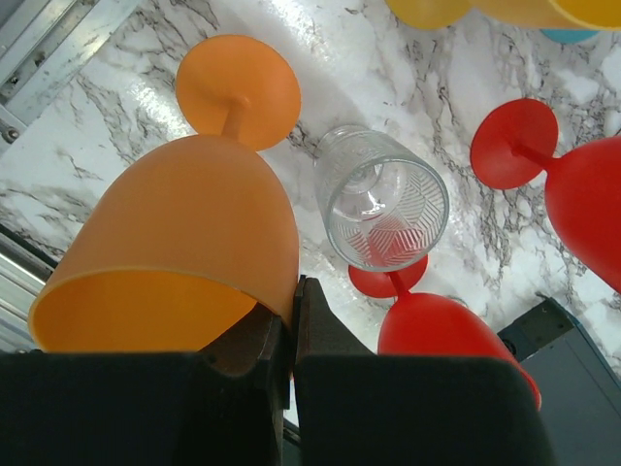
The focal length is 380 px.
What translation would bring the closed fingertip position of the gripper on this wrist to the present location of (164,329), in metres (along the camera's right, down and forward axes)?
(-0.053, 0.018, 0.001)

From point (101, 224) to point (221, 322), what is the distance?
0.065m

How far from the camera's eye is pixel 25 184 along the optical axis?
0.940 ft

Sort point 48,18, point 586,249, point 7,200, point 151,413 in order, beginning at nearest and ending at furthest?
point 151,413 < point 586,249 < point 48,18 < point 7,200

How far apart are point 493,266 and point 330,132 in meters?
0.211

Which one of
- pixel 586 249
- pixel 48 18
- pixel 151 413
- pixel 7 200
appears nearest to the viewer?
pixel 151 413

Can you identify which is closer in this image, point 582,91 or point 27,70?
point 27,70

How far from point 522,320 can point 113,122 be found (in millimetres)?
424

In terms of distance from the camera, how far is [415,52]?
272mm

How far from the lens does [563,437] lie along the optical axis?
1.460ft

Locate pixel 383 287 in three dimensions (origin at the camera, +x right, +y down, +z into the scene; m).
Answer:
(0.067, 0.048, 0.366)

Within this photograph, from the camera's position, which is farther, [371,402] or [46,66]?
[46,66]

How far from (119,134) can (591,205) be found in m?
0.303

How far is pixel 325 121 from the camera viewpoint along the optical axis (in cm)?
28.8

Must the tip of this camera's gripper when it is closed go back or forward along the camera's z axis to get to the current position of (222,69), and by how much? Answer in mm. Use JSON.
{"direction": "forward", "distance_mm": 68}

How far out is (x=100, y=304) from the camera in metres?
0.136

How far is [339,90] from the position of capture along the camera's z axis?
279 millimetres

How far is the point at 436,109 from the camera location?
0.293 metres

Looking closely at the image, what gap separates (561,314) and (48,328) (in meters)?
0.422

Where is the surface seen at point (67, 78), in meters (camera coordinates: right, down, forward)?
(-0.173, -0.112, 0.264)

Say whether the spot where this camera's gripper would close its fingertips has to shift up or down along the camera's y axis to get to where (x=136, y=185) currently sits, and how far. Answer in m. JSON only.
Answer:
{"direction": "up", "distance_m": 0.035}

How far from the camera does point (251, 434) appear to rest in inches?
2.32

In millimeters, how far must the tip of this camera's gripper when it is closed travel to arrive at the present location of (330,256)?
197

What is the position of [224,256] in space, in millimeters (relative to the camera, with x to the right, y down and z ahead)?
(-24, 5, 103)

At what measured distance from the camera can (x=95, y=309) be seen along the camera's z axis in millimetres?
134

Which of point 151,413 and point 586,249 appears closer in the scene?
point 151,413

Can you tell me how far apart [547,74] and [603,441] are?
0.443 meters
